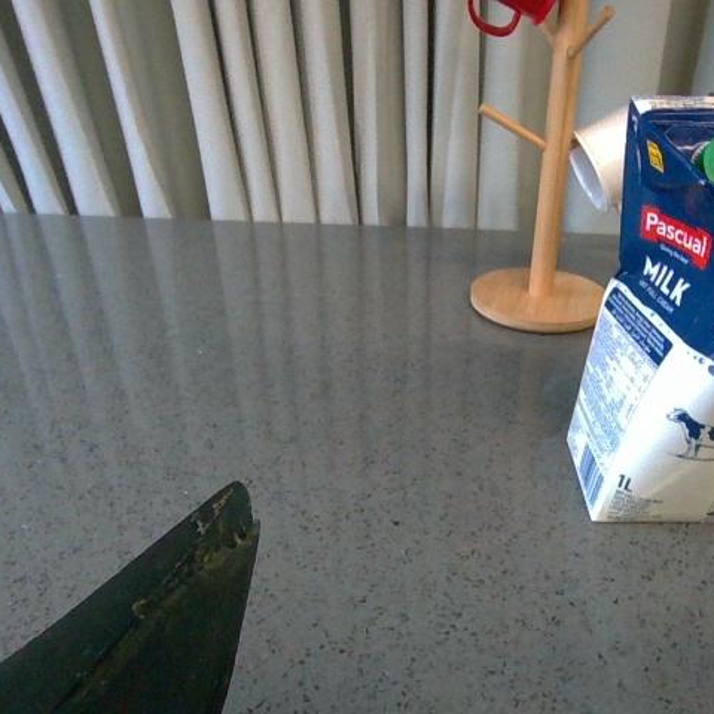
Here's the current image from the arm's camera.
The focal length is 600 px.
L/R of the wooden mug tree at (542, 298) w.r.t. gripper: Right
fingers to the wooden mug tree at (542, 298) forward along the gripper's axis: 15.8 inches
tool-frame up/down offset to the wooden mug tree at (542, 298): Down 5.5 inches
